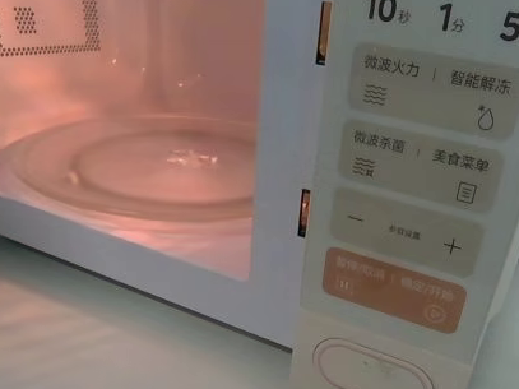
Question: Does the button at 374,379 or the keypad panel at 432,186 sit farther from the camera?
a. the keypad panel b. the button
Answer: b

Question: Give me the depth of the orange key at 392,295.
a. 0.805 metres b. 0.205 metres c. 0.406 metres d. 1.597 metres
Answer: b

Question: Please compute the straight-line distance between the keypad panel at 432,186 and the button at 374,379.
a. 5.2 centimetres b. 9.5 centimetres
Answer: b

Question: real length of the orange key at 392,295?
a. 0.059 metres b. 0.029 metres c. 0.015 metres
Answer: a

